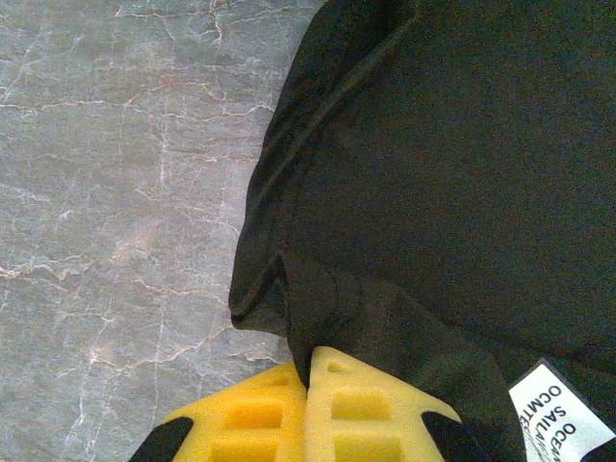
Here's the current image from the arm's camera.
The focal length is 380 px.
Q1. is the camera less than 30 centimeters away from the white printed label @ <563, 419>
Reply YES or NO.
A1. YES

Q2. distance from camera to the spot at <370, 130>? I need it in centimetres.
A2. about 15.0 centimeters

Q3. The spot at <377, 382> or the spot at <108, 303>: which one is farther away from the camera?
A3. the spot at <108, 303>

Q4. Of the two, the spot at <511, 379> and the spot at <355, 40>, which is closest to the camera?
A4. the spot at <511, 379>

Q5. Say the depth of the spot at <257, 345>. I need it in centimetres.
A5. about 14.1 centimeters

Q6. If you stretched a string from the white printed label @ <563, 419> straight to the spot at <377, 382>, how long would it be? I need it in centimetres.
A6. about 9.0 centimeters

